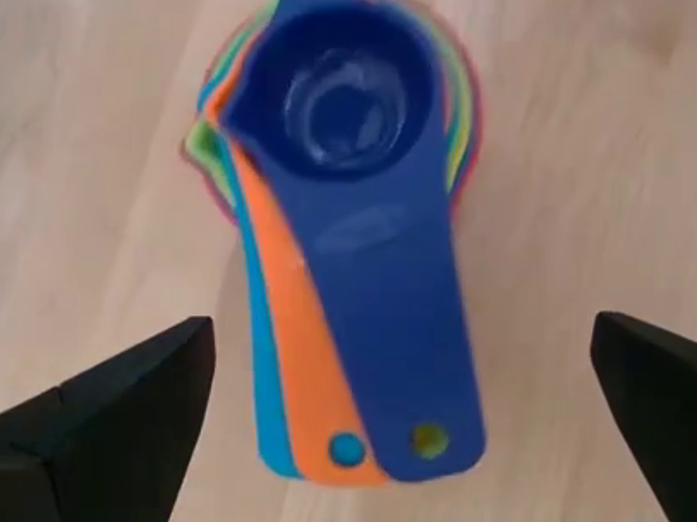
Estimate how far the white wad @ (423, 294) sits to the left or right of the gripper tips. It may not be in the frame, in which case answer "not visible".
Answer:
not visible
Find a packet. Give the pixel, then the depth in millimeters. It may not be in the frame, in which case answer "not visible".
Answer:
not visible
